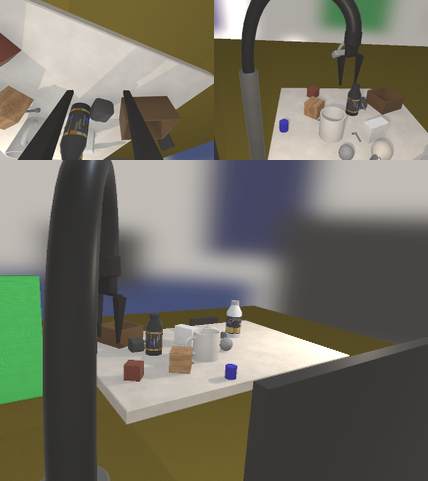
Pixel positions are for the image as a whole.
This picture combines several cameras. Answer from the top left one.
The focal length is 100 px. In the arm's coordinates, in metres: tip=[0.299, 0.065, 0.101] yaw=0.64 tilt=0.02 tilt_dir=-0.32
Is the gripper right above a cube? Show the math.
Cube: pixel (12, 106)
Where the gripper would land: (99, 69)
Error right in the image ≈ -0.166 m
Error up in the image ≈ -0.064 m
Image right, in the arm's axes = (cos(yaw), sin(yaw)) = (cos(0.64), sin(0.64)) = (0.802, 0.597)
Image up, in the arm's axes = (-sin(yaw), cos(yaw)) = (-0.597, 0.802)
Move = error right × image right + error up × image up = -0.166 × (0.802, 0.597) + (-0.064) × (-0.597, 0.802) = (-0.095, -0.150) m
New position = tip + move = (0.299, 0.065) + (-0.095, -0.150) = (0.204, -0.085) m
Distance to move = √((-0.095)² + (-0.150)²) = 0.178 m
Lined up (within 0.02 m)? 0.178 ≥ 0.02, so no
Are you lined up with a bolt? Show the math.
Bolt: pixel (36, 110)
Where the gripper would land: (99, 69)
Error right in the image ≈ -0.154 m
Error up in the image ≈ -0.113 m
Image right, in the arm's axes = (cos(yaw), sin(yaw)) = (cos(0.64), sin(0.64)) = (0.802, 0.597)
Image up, in the arm's axes = (-sin(yaw), cos(yaw)) = (-0.597, 0.802)
Move = error right × image right + error up × image up = -0.154 × (0.802, 0.597) + (-0.113) × (-0.597, 0.802) = (-0.056, -0.183) m
New position = tip + move = (0.299, 0.065) + (-0.056, -0.183) = (0.243, -0.118) m
Distance to move = √((-0.056)² + (-0.183)²) = 0.191 m
Lined up (within 0.02 m)? 0.191 ≥ 0.02, so no
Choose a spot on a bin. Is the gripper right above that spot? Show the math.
Bin: pixel (151, 113)
Where the gripper would land: (99, 69)
Error right in the image ≈ 0.099 m
Error up in the image ≈ -0.074 m
Image right, in the arm's axes = (cos(yaw), sin(yaw)) = (cos(0.64), sin(0.64)) = (0.802, 0.597)
Image up, in the arm's axes = (-sin(yaw), cos(yaw)) = (-0.597, 0.802)
Move = error right × image right + error up × image up = 0.099 × (0.802, 0.597) + (-0.074) × (-0.597, 0.802) = (0.124, 0.000) m
New position = tip + move = (0.299, 0.065) + (0.124, 0.000) = (0.423, 0.065) m
Distance to move = √(0.124² + 0.000²) = 0.124 m
Lined up (within 0.02 m)? 0.124 ≥ 0.02, so no
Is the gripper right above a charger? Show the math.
Charger: pixel (101, 110)
Where the gripper would land: (99, 69)
Error right in the image ≈ 0.002 m
Error up in the image ≈ -0.080 m
Image right, in the arm's axes = (cos(yaw), sin(yaw)) = (cos(0.64), sin(0.64)) = (0.802, 0.597)
Image up, in the arm's axes = (-sin(yaw), cos(yaw)) = (-0.597, 0.802)
Move = error right × image right + error up × image up = 0.002 × (0.802, 0.597) + (-0.080) × (-0.597, 0.802) = (0.049, -0.063) m
New position = tip + move = (0.299, 0.065) + (0.049, -0.063) = (0.348, 0.002) m
Distance to move = √(0.049² + (-0.063)²) = 0.080 m
Lined up (within 0.02 m)? 0.080 ≥ 0.02, so no
